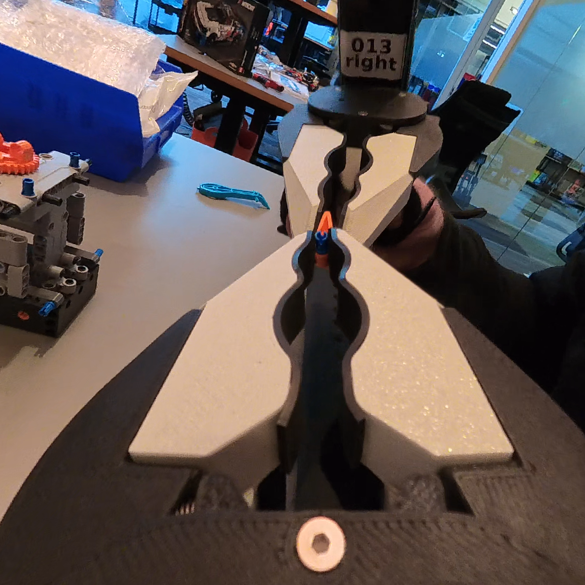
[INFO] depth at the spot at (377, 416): 69mm
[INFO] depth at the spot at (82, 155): 431mm
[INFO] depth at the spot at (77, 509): 61mm
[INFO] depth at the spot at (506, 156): 3564mm
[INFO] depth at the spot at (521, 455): 62mm
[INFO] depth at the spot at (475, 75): 4270mm
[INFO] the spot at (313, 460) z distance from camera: 246mm
